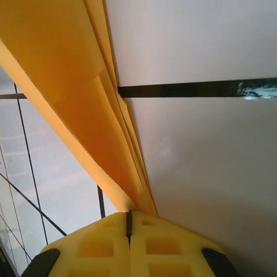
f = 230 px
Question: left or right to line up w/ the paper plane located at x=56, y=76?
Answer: left

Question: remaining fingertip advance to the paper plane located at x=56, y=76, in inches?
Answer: 0.3

